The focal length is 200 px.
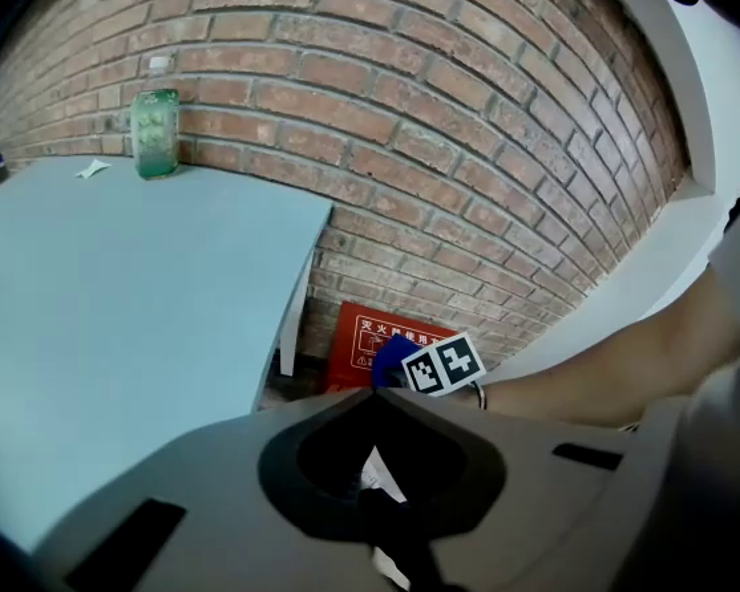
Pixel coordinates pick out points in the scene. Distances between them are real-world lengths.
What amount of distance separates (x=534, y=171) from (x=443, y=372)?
16.41 inches

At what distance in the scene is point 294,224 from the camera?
26.0 centimetres

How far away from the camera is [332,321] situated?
2.072 ft

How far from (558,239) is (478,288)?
0.25 meters

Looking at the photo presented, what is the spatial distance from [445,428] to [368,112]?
38.7 cm

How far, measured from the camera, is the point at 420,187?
0.34 m

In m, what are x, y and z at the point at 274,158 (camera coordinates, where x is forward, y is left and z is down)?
(0.298, 0.173, -0.245)

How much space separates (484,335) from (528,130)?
655 millimetres

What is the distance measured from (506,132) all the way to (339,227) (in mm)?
368

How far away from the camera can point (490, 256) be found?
0.44m

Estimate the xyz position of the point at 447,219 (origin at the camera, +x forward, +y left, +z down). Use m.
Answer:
(0.380, -0.158, -0.157)

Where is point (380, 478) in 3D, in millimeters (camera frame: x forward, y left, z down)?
(609, -35, 695)

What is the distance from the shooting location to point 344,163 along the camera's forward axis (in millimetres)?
310

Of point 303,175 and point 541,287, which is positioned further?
point 541,287

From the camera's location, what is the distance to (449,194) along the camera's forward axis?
34.2 centimetres

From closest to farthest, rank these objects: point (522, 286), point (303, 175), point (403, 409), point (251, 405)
point (403, 409) < point (251, 405) < point (303, 175) < point (522, 286)

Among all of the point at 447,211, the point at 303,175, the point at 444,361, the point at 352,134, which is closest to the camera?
the point at 444,361

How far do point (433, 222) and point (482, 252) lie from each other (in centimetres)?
15.5

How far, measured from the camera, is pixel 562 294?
0.53 meters

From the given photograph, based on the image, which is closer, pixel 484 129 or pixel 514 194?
pixel 484 129

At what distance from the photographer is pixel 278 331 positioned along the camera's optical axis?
16.0cm

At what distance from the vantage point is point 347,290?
52.9 centimetres

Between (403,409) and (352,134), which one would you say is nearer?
(403,409)
